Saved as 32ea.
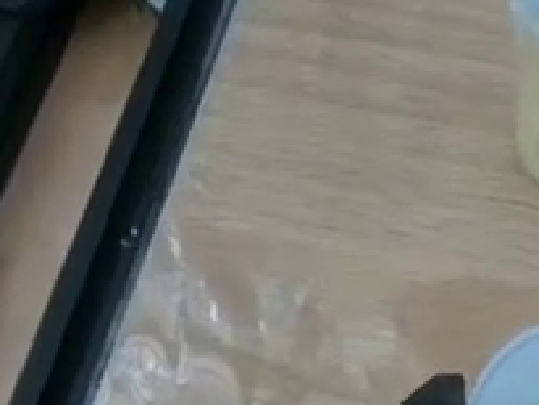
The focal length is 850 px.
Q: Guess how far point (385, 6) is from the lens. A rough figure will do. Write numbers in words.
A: Eight inches
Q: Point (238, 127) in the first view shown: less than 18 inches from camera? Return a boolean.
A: True
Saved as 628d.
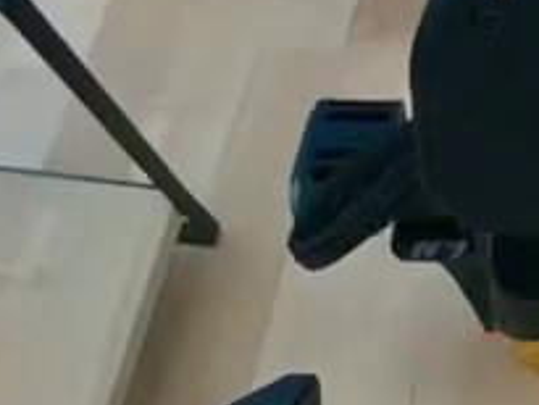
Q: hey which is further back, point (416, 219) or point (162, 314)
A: Point (162, 314)
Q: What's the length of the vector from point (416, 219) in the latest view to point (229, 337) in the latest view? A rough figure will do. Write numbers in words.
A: Seven inches
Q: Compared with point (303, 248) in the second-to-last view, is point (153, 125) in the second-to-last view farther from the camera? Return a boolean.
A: True
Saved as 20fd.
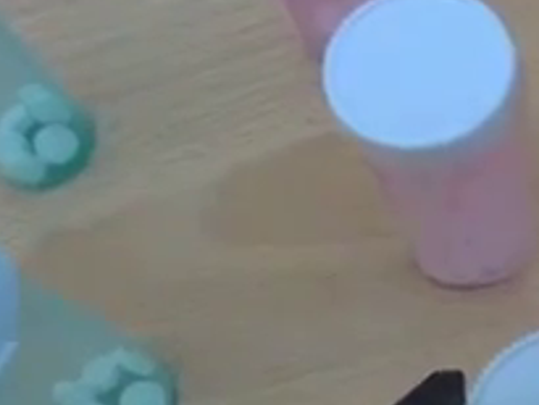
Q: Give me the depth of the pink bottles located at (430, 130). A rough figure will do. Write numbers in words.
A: Four inches
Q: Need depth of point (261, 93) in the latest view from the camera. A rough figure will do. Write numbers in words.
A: Eight inches
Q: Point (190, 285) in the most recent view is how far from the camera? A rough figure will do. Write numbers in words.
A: Seven inches
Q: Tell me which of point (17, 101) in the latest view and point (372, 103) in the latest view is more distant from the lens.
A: Point (17, 101) in the latest view
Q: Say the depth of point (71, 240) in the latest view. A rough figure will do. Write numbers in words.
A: Eight inches
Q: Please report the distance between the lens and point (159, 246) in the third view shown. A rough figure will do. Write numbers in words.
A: Eight inches
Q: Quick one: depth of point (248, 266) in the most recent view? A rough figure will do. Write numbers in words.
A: Seven inches
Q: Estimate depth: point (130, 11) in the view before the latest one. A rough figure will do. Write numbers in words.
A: Twenty-one inches
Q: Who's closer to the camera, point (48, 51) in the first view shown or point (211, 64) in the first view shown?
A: Point (211, 64) in the first view shown
